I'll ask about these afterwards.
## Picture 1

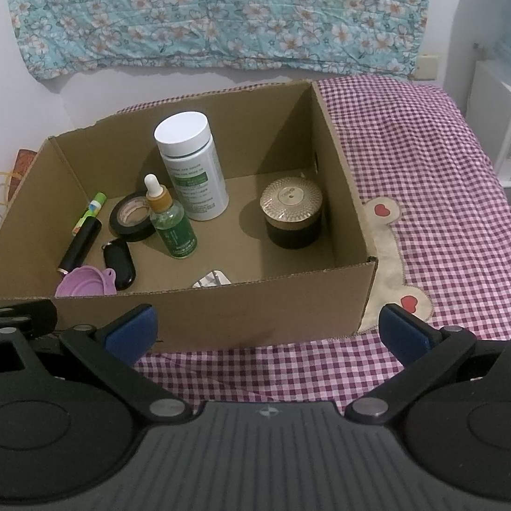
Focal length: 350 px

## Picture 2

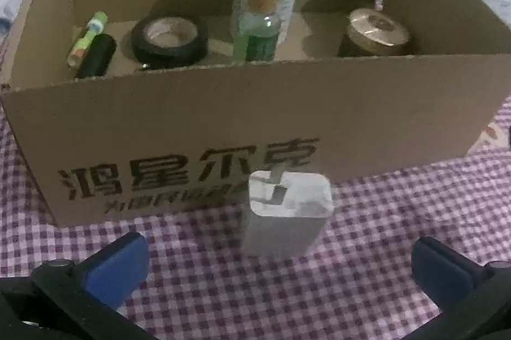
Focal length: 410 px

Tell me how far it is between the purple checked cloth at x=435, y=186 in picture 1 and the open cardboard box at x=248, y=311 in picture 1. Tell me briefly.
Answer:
Approximately 255 millimetres.
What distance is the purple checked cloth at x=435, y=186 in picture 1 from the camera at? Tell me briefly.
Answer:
Approximately 346 millimetres.
